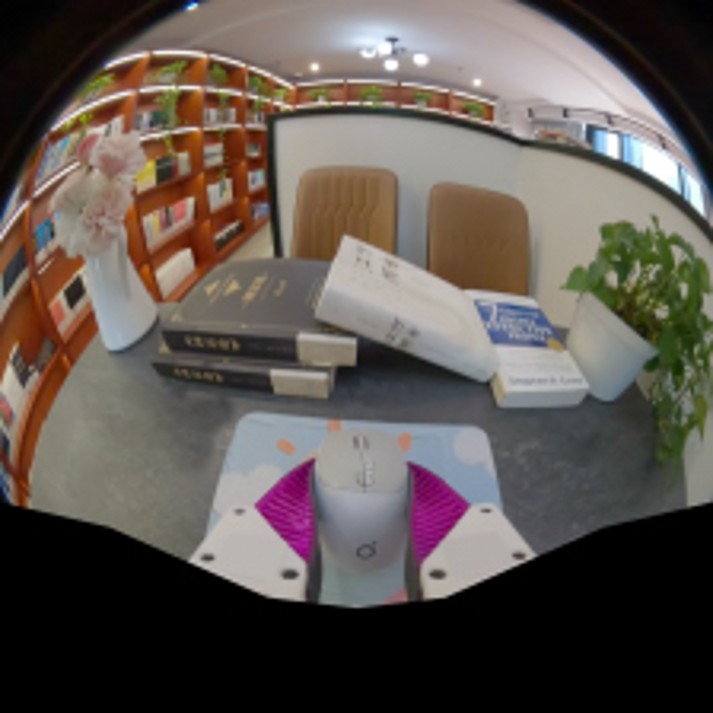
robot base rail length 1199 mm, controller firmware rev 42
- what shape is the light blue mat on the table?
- rectangular with rounded corners
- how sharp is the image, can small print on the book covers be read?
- It's a bit soft and low-res, so most of the small print can't be read.
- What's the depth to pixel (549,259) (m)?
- About 0.810 m.
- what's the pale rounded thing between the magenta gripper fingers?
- It's a computer mouse.
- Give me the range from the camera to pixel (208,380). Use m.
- 0.290 m or so.
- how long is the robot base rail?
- The base rail is 1199 mm long.
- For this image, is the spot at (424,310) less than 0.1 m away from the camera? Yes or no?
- no
